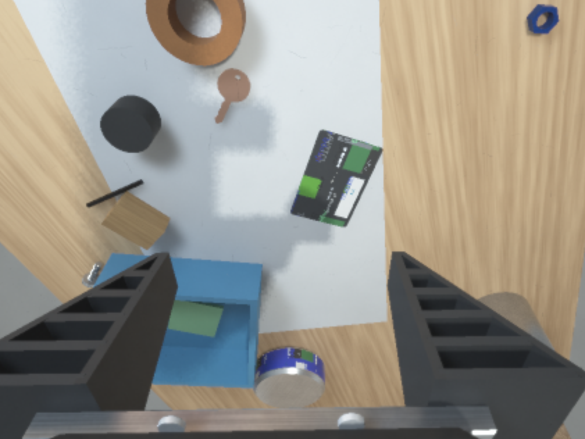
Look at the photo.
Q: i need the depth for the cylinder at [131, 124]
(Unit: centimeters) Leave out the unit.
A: 29.7
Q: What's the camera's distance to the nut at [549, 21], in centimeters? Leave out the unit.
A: 25.8
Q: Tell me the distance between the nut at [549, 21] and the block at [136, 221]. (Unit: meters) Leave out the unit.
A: 0.340
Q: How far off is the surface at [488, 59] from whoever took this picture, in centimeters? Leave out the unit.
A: 27.9
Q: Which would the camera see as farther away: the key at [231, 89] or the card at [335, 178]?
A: card
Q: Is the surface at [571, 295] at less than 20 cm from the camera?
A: No.
